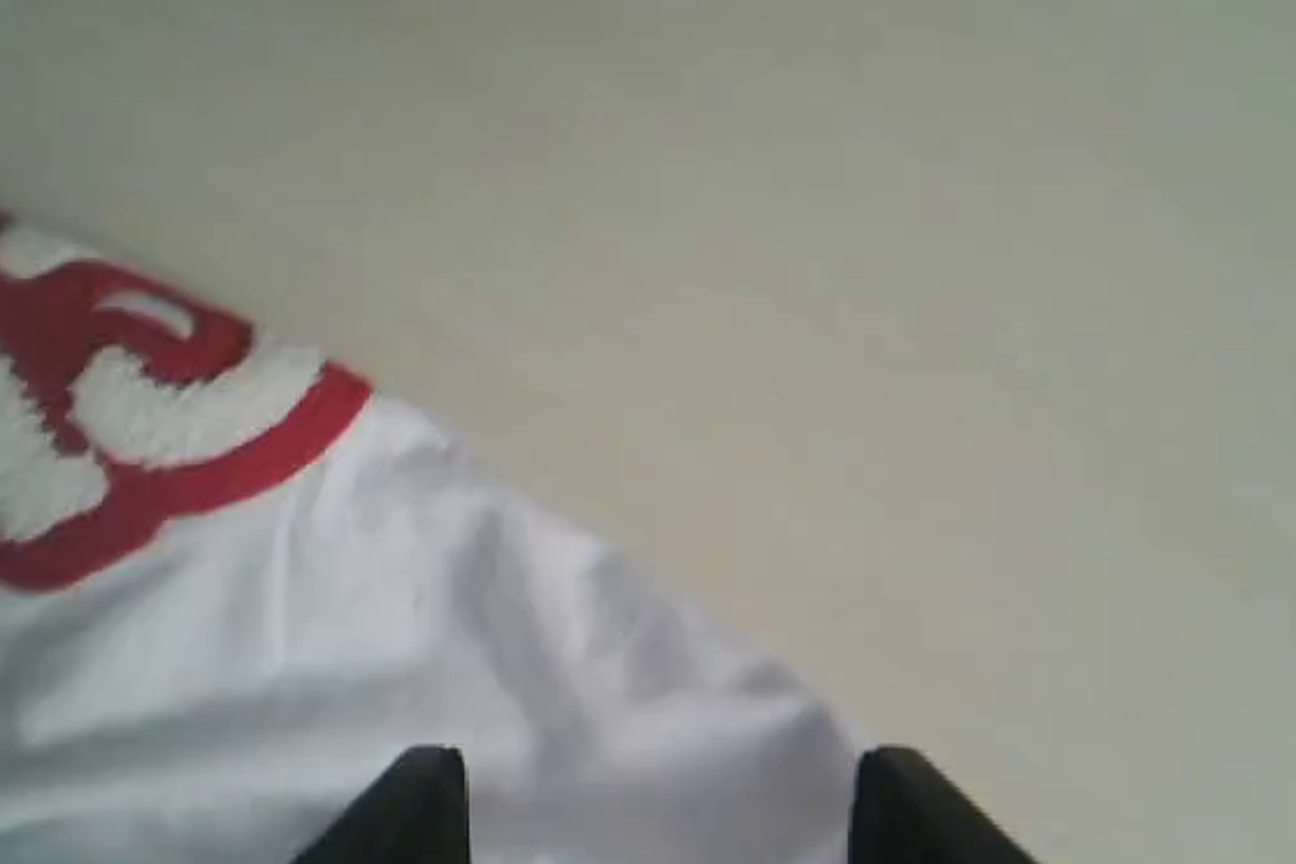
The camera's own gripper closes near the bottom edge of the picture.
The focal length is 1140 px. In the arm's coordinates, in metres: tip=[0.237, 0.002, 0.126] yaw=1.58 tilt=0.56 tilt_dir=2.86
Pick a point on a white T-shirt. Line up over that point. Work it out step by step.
White T-shirt: at (616, 769)
Where the gripper would land: (539, 767)
Error right in the picture ≈ 0.017 m
Error up in the picture ≈ -0.001 m
Picture right, in the arm's axes = (cos(yaw), sin(yaw)) = (cos(1.58), sin(1.58)) = (-0.009, 1.000)
Picture up, in the arm's axes = (-sin(yaw), cos(yaw)) = (-1.000, -0.009)
Move = error right × picture right + error up × picture up = 0.017 × (-0.009, 1.000) + (-0.001) × (-1.000, -0.009) = (0.001, 0.017) m
Target = tip + move = (0.237, 0.002) + (0.001, 0.017) = (0.238, 0.019) m
Length of the move = √(0.001² + 0.017²) = 0.017 m
Already lined up (within 0.02 m)? 0.017 < 0.02, so yes
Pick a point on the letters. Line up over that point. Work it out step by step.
Letters: at (80, 419)
Where the gripper would land: (539, 767)
Error right in the picture ≈ -0.101 m
Error up in the picture ≈ 0.073 m
Picture right, in the arm's axes = (cos(yaw), sin(yaw)) = (cos(1.58), sin(1.58)) = (-0.009, 1.000)
Picture up, in the arm's axes = (-sin(yaw), cos(yaw)) = (-1.000, -0.009)
Move = error right × picture right + error up × picture up = -0.101 × (-0.009, 1.000) + 0.073 × (-1.000, -0.009) = (-0.072, -0.102) m
Target = tip + move = (0.237, 0.002) + (-0.072, -0.102) = (0.165, -0.100) m
Length of the move = √((-0.072)² + (-0.102)²) = 0.125 m
Already lined up (within 0.02 m)? 0.125 ≥ 0.02, so no
